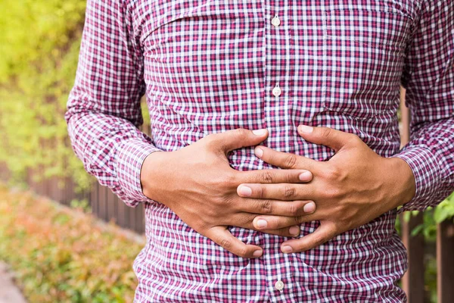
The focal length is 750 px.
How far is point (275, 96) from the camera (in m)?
0.801
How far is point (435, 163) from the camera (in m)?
0.861
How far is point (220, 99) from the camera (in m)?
0.813
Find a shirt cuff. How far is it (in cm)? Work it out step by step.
Location: (421, 176)
Edge pixels: (420, 146), (423, 210)
Apparent span = √((423 − 420)² + (210 − 146)²) = 64 px
Real span ≈ 7.3 cm
Distance from the camera = focal length × real span ÷ apparent span = 750 × 7.3 ÷ 64 = 85.5 cm
